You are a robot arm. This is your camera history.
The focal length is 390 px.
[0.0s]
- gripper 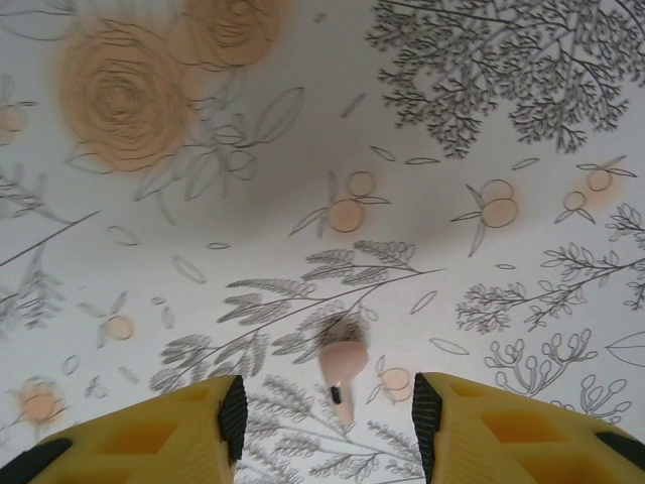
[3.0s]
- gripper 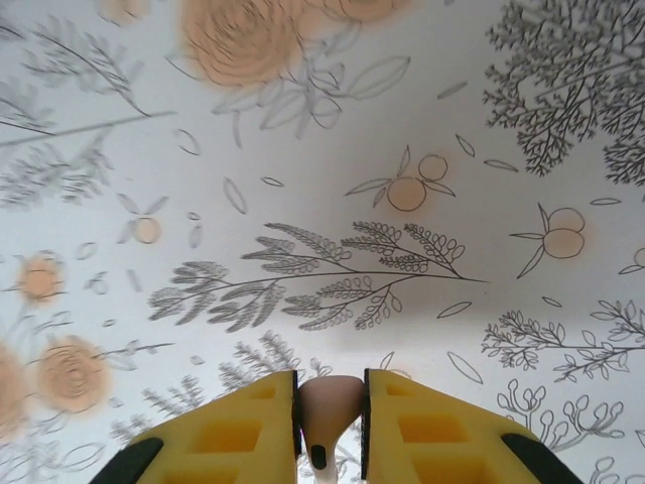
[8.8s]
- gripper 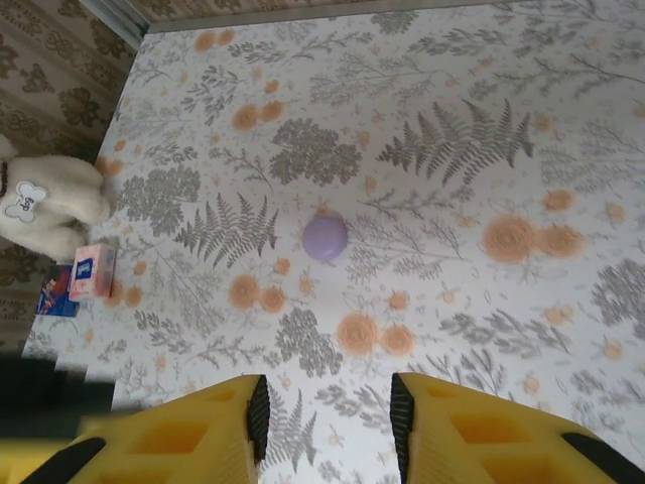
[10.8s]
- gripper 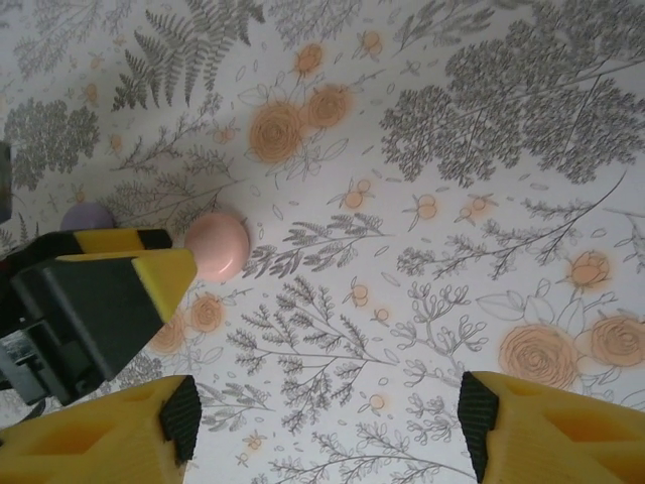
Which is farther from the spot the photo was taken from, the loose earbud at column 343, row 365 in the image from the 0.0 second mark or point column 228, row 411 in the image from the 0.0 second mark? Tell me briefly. the loose earbud at column 343, row 365 in the image from the 0.0 second mark
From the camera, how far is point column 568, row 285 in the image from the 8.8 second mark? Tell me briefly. The depth is 34.0 cm.
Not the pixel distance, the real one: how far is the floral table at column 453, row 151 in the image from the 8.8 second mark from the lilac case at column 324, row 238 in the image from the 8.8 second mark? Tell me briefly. 16.3 cm or so.
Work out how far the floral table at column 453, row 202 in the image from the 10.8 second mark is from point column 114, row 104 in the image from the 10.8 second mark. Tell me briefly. Just about 29.6 cm.
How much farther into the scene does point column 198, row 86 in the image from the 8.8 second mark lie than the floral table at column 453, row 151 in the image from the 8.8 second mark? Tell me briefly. Around 17.9 cm, I think.
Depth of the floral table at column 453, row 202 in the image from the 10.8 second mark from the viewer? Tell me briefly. 23.7 cm or so.
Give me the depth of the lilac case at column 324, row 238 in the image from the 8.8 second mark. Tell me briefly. The depth is 41.9 cm.
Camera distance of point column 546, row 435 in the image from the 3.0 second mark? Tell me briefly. It's about 11.9 cm away.
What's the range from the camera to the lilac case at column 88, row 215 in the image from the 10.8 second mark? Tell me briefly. 31.7 cm, roughly.
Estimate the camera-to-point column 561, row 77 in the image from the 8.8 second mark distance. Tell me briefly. It's 38.9 cm away.
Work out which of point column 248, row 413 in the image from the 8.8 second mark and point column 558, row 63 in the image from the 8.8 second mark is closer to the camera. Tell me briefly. point column 248, row 413 in the image from the 8.8 second mark
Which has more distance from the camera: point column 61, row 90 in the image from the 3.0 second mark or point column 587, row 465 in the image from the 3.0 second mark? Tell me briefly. Point column 61, row 90 in the image from the 3.0 second mark, I'd say.
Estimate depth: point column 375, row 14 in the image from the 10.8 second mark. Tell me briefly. It's about 26.1 cm away.
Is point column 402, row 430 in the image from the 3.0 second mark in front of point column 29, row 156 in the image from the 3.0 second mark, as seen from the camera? Yep.
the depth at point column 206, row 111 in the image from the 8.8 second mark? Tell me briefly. I'd estimate 56.9 cm.
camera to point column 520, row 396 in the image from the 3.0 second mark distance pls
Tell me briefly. 12.0 cm, roughly.
